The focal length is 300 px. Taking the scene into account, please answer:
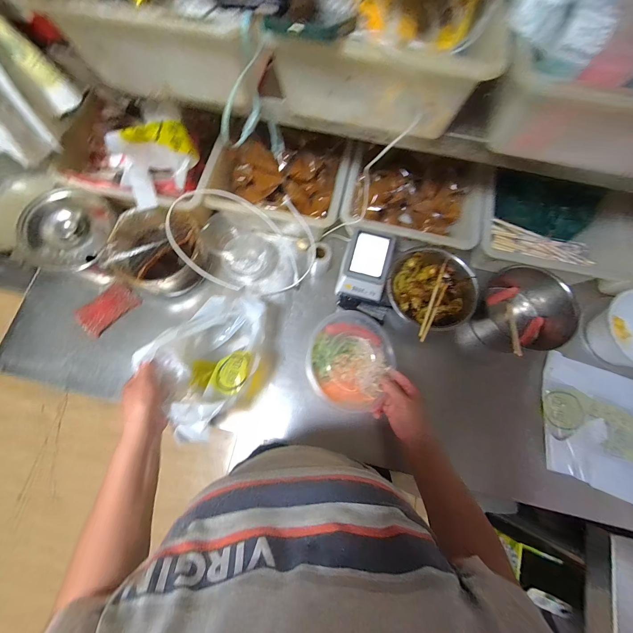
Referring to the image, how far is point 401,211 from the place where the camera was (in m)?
0.719

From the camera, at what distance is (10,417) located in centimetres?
133.4

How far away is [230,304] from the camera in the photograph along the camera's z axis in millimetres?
558

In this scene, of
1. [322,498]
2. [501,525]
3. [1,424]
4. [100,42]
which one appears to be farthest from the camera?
[1,424]

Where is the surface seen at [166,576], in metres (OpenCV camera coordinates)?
(-0.124, 0.214, 0.246)

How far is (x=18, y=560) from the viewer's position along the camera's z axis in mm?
1158

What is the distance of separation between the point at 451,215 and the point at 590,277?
1.037 ft

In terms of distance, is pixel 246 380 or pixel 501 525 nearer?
pixel 246 380

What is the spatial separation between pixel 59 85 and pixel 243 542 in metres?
0.693

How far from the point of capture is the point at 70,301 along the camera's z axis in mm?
644

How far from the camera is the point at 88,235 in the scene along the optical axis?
60.9cm

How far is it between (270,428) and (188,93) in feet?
4.135

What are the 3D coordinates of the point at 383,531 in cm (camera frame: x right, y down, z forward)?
(6.3, 20.3, 28.3)

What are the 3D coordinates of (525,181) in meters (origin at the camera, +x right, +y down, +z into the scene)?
(0.441, -0.285, 0.634)

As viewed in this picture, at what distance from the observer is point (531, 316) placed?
2.198ft

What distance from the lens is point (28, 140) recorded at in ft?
1.655

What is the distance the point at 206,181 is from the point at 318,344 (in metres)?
0.414

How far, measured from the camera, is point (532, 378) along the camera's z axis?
63.6cm

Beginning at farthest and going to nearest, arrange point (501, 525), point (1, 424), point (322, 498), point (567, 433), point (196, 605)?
1. point (1, 424)
2. point (501, 525)
3. point (567, 433)
4. point (322, 498)
5. point (196, 605)

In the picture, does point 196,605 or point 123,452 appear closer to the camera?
point 196,605

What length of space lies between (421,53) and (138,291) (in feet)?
2.124

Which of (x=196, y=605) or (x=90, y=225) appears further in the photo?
(x=90, y=225)

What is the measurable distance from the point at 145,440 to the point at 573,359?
0.891 metres
